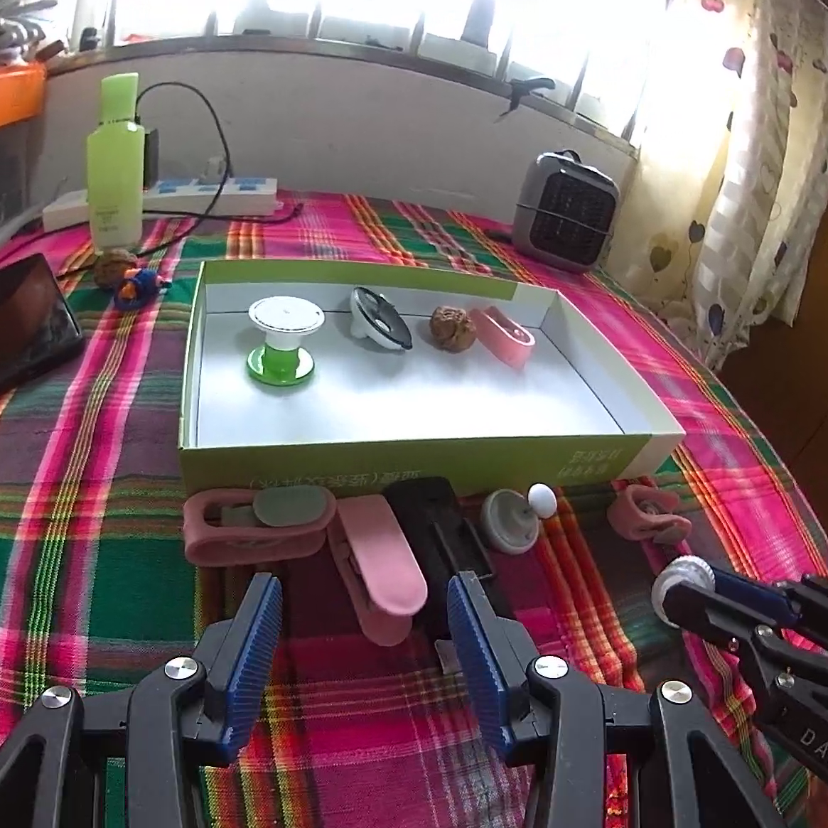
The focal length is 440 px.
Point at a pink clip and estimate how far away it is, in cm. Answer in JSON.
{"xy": [385, 583], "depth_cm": 12.2}
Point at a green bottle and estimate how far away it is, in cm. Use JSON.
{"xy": [116, 141], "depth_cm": 21.4}
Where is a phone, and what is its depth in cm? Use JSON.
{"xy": [22, 330], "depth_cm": 18.7}
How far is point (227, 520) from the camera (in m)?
0.13
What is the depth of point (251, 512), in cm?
13.3
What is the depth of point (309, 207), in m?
0.41
